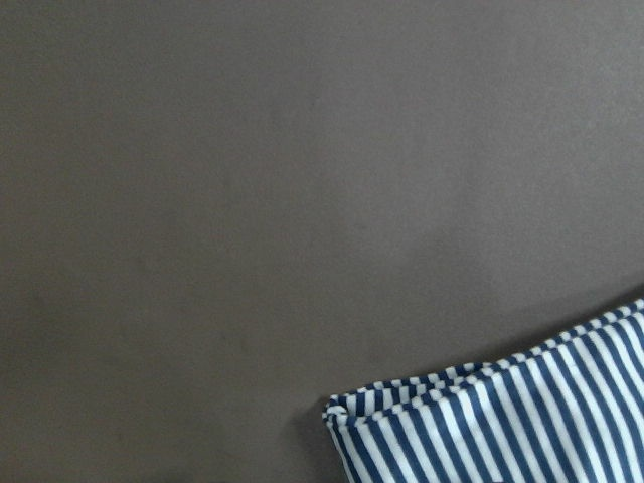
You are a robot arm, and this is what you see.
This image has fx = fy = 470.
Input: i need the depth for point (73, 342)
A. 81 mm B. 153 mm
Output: B
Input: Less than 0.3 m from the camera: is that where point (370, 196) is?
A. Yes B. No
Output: A
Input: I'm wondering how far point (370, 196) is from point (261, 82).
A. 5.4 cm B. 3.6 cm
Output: A
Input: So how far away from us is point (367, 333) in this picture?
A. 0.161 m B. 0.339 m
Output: A
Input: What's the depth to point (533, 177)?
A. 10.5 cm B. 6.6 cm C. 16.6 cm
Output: C
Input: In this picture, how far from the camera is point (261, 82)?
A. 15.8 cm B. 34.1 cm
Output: A
